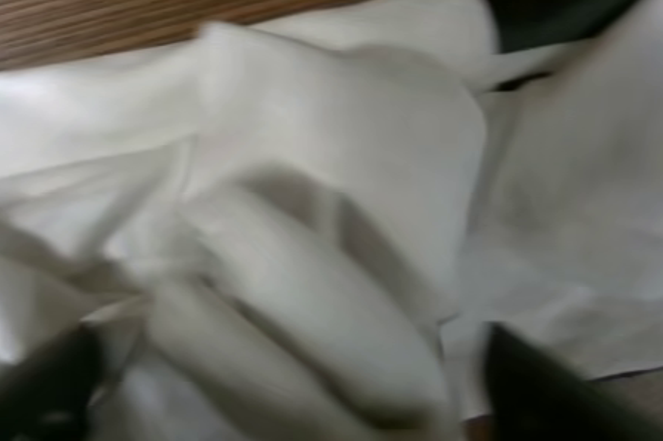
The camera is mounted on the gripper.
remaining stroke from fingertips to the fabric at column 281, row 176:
0.035 metres
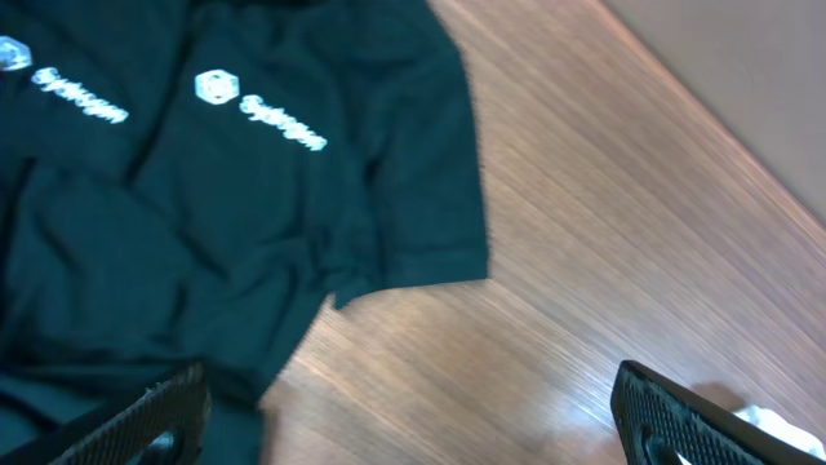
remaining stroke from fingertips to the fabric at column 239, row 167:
0.199 metres
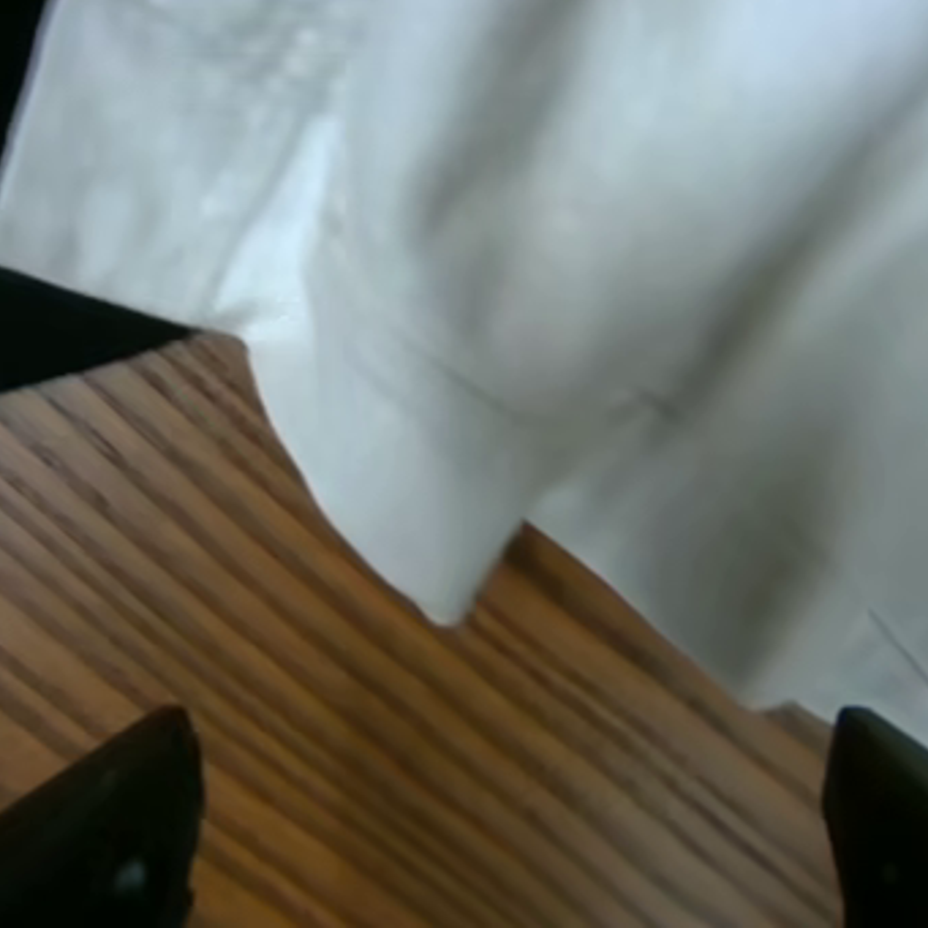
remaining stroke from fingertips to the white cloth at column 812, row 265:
0.046 metres
